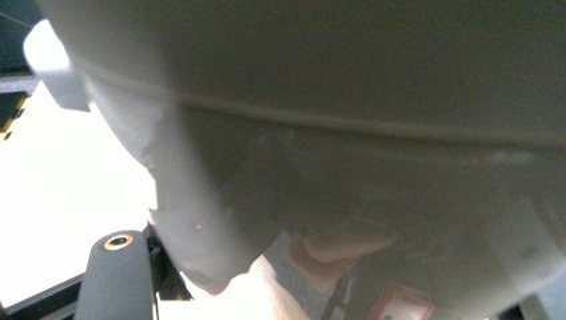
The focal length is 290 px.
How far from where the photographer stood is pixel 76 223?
0.699ft

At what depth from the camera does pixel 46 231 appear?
0.207m

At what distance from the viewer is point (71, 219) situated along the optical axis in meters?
0.215

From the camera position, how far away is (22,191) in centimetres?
23.1

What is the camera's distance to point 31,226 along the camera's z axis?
8.23 inches

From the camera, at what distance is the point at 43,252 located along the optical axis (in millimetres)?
195

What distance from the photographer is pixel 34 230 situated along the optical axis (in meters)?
0.207

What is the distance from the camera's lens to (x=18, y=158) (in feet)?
0.846
